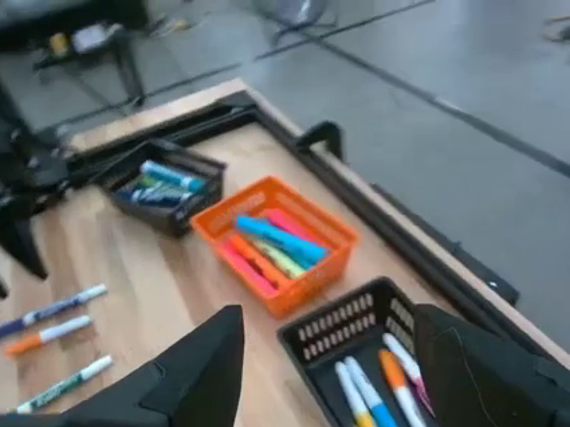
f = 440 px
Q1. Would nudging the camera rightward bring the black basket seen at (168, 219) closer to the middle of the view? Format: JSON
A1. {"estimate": "no"}

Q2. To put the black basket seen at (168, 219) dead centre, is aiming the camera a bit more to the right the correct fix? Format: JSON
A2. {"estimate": "no"}

